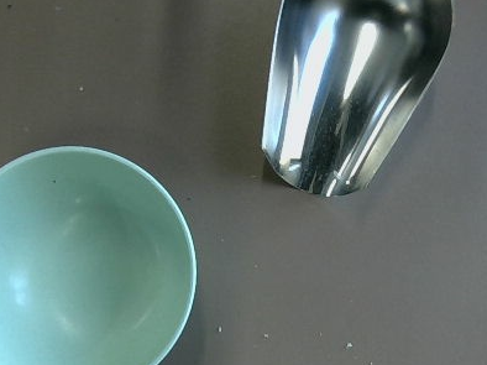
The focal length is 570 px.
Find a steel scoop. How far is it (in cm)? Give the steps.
Position in the image: (355, 67)
Endpoints: (271, 58), (428, 84)
Span in pixels = √((428 − 271)² + (84 − 58)²) = 159 px
Physical span ≈ 9.2 cm
Distance from the camera = focal length × physical span / span in pixels = 570 × 9.2 / 159 = 33.0 cm
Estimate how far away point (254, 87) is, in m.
0.359
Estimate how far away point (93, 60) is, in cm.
36.0
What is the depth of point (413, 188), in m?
0.356
